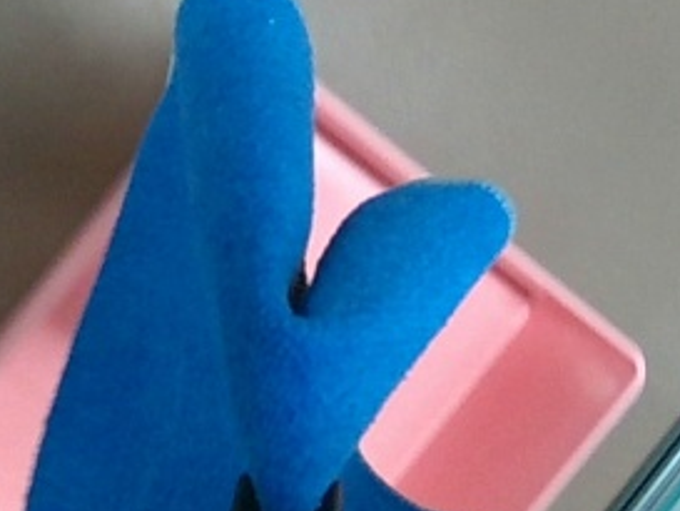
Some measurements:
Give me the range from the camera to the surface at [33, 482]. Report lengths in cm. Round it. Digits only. 20
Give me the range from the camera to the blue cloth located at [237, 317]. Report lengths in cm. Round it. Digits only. 15
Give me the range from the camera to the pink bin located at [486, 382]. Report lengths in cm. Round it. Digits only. 53
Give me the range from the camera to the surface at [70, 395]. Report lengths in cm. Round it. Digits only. 20
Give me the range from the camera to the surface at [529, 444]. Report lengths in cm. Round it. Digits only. 48
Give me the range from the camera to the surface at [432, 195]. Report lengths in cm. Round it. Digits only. 17
